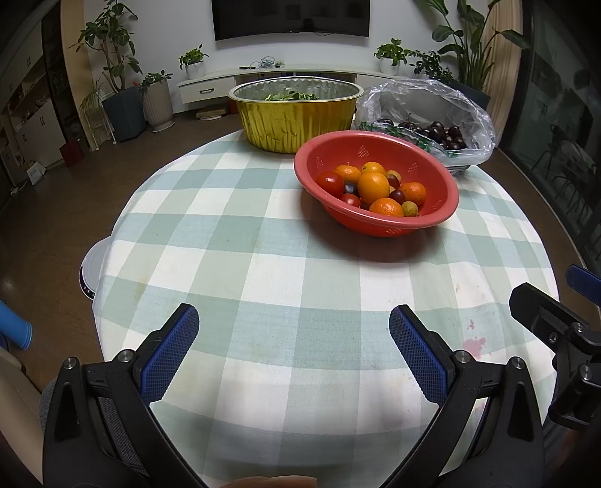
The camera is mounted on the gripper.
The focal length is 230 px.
Report the depth value at the red colander bowl @ (444, 187). (in inches) Say it as you would aloud. Nine inches.
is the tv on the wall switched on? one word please no
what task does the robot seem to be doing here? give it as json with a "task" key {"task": "picking or sorting fruit on a table"}
depth from camera for the gold foil basin @ (296, 119)
(in inches) Say it as you would aloud. Twelve inches.
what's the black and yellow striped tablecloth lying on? it's green and white checked, on a table
